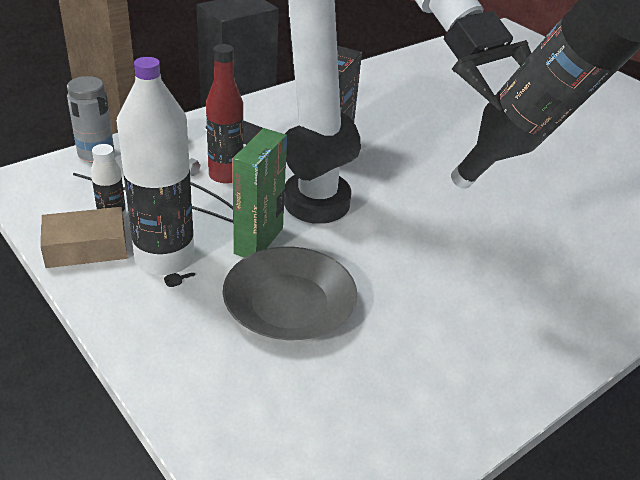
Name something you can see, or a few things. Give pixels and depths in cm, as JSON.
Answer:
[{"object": "plate", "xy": [290, 293], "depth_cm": 102.4}]

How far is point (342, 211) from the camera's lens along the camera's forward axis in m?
1.159

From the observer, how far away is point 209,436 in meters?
0.838

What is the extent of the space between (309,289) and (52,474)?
1.024 metres

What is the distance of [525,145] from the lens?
80.6cm

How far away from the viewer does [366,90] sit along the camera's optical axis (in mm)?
1514

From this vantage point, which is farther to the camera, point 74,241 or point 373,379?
point 74,241

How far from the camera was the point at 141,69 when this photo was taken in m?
0.866

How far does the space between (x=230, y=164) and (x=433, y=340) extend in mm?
460

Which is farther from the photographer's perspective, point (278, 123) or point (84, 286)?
point (278, 123)

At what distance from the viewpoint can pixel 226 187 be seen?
121.6 cm

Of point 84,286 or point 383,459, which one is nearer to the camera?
point 383,459

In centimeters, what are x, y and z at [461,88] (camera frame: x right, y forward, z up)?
(30.4, 155.0, 32.6)

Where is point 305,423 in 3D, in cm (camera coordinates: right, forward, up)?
(-1.7, 86.1, -21.9)

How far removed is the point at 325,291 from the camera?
103.1 cm

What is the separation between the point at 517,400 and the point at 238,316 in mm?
375

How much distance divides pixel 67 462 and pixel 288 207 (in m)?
0.980

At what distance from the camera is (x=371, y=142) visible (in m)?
1.357
